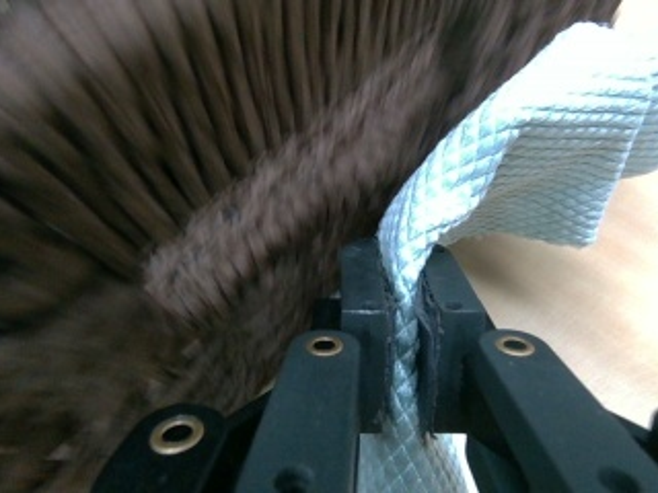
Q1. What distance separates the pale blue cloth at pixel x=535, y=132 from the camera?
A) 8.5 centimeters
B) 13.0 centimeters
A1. A

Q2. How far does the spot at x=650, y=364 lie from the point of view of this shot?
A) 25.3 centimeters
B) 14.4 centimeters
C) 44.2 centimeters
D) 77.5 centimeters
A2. B

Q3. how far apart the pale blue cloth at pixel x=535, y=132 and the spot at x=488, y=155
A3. 1.1 centimeters

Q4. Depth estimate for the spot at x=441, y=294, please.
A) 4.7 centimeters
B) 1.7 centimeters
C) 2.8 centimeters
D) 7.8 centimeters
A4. D

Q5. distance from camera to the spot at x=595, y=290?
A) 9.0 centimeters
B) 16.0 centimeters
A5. B

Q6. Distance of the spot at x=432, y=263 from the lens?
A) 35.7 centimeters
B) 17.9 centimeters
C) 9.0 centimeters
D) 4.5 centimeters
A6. C

